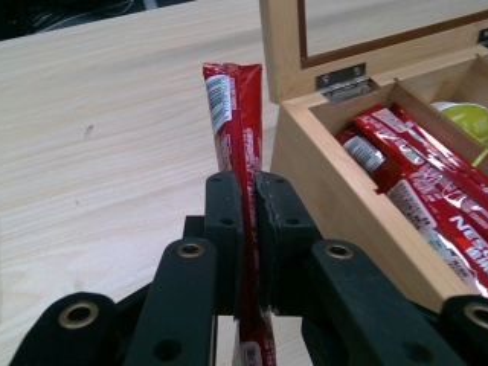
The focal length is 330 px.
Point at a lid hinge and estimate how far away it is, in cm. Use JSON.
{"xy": [343, 84], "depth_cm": 21.4}
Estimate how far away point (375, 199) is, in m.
0.157
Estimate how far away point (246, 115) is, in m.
0.113
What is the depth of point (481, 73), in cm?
22.7
